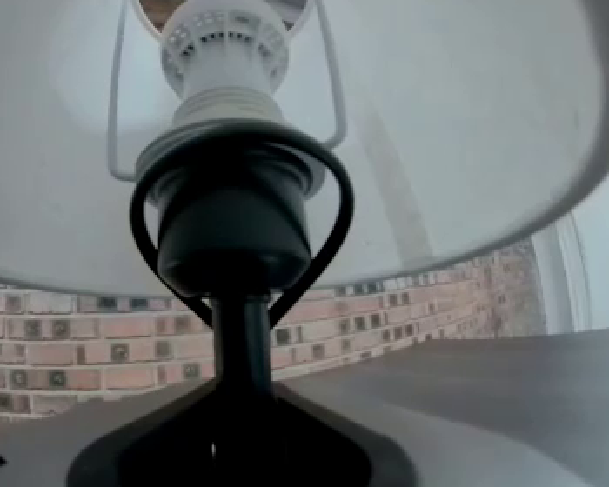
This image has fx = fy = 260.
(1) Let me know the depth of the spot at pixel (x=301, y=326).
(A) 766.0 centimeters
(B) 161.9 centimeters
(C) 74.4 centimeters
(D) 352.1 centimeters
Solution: C
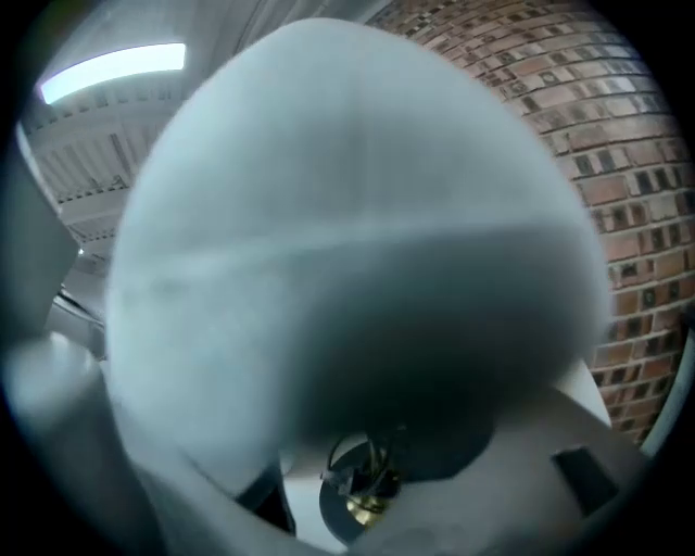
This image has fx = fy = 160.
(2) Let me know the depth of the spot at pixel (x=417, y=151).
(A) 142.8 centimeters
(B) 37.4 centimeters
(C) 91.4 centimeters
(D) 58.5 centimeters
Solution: B
